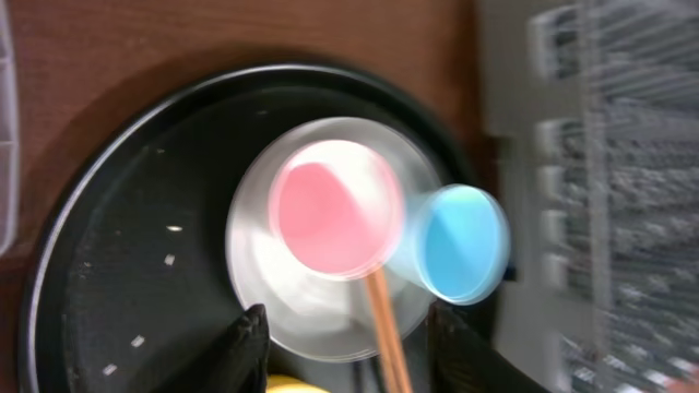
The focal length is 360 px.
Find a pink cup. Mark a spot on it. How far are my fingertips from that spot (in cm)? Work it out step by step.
Where the fingertips would meet: pixel (346, 322), depth: about 9.5 cm
Pink cup: pixel (335, 195), depth: about 20.4 cm
Ahead = object depth - fingertip depth = 20.4 - 9.5 = 10.9 cm
Right of the fingertips: about -0.7 cm
Down from the fingertips: about -3.4 cm
Straight-line distance = sqrt(ahead^2 + right^2 + down^2) = sqrt(10.9^2 + (-0.7)^2 + (-3.4)^2) = 11.4 cm
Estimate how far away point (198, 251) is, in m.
0.24
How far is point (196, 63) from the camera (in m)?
0.25
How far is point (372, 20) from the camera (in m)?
0.32
